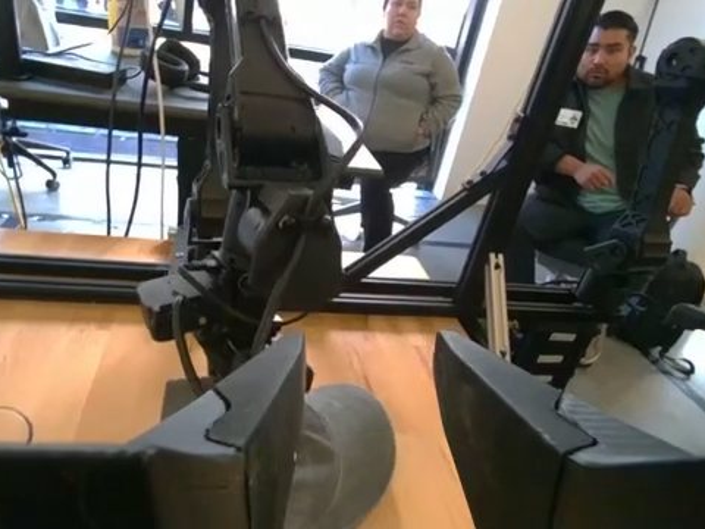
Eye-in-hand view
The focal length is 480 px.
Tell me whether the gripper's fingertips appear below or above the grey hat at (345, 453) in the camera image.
above

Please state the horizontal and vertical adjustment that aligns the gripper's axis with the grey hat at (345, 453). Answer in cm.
right: 0.9; down: 23.2

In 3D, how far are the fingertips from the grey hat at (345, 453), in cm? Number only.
32.9

